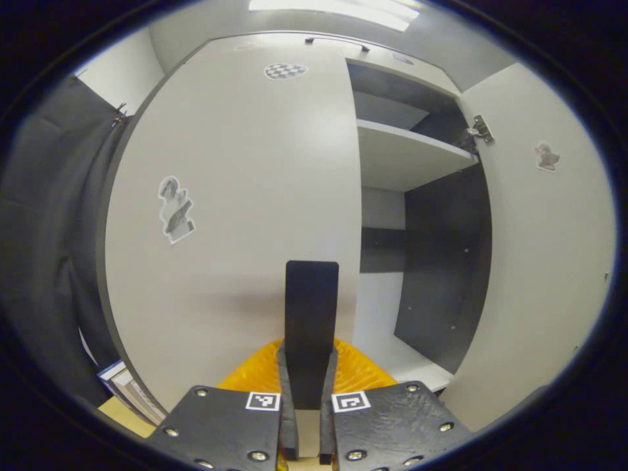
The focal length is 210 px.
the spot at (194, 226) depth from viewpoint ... 165 mm
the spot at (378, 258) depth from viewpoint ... 473 mm
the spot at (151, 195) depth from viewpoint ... 160 mm
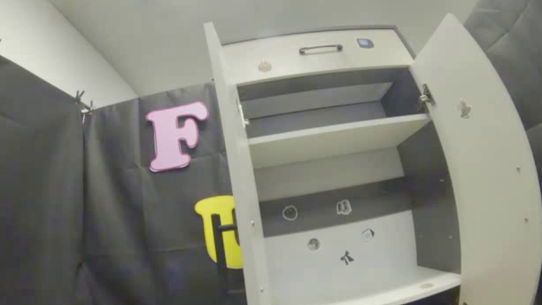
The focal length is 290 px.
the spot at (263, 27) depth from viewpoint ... 2265 mm
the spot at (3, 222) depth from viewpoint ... 556 mm
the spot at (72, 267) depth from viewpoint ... 789 mm
